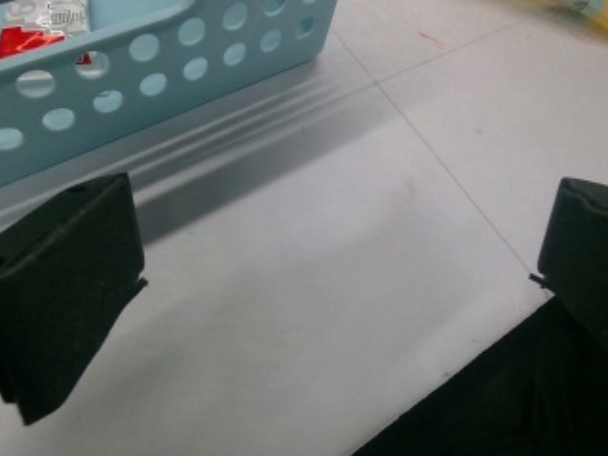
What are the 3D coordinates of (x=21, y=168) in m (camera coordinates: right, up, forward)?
(-0.091, 0.019, 0.134)

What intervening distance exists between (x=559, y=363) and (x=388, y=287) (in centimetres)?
6.2

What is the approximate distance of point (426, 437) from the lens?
0.396 ft

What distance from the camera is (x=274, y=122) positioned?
0.530 ft

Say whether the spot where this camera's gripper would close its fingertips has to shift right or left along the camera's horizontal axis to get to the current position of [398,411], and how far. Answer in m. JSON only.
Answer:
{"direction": "right", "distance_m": 0.021}

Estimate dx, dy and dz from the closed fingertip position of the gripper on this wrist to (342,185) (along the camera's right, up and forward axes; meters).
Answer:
(0.007, 0.011, 0.046)

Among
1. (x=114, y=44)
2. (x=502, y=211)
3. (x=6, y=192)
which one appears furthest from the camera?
(x=502, y=211)

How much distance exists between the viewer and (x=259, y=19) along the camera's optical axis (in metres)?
0.138

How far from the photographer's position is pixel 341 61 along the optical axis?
17.9 cm

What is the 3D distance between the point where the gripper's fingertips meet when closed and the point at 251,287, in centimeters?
4.3

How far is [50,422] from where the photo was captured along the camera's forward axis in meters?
0.112

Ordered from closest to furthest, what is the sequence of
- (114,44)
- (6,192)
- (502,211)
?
(114,44) < (6,192) < (502,211)

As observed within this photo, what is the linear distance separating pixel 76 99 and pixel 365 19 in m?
0.132

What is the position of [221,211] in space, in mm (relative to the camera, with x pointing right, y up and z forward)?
(-28, 6, 143)

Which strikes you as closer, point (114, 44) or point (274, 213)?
point (114, 44)

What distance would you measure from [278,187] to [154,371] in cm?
7.2

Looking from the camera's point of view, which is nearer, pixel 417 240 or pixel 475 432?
pixel 475 432

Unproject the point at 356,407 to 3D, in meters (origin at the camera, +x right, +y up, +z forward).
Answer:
(0.016, -0.054, 0.123)

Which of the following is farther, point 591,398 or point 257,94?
point 257,94

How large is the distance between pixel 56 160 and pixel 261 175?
2.70 inches

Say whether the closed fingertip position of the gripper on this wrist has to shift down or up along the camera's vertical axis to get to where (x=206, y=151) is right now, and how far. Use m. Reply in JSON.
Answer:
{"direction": "up", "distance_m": 0.024}

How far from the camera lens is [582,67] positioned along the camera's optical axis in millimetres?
197

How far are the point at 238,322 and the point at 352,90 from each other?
0.106 m

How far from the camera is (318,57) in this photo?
178mm

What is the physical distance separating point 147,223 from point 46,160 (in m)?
0.038

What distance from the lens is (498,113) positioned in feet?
0.586

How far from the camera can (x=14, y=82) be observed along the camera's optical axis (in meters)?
0.106
